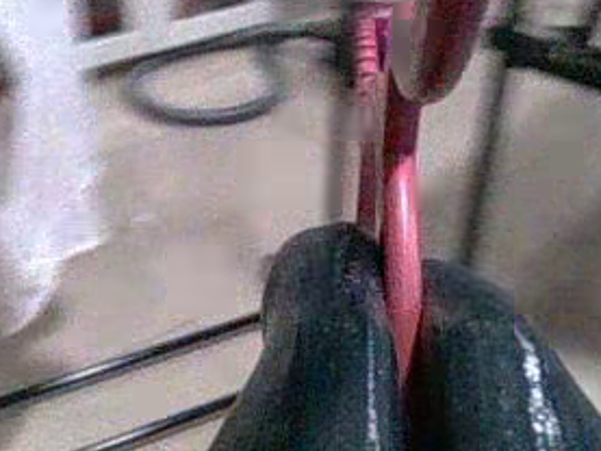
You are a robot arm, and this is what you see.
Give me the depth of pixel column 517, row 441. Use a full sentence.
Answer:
The picture puts pixel column 517, row 441 at a depth of 2.5 inches.
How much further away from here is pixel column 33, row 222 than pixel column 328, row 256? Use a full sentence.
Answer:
Pixel column 33, row 222 is more remote from the camera than pixel column 328, row 256 by 32.5 inches.
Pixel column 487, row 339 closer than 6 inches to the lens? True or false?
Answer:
true
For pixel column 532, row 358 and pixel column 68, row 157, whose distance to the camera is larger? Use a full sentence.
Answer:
Comparing how far pixel column 532, row 358 and pixel column 68, row 157 are from the camera, the farther is pixel column 68, row 157.
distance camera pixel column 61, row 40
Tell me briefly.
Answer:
Pixel column 61, row 40 is at a depth of 35.2 inches.
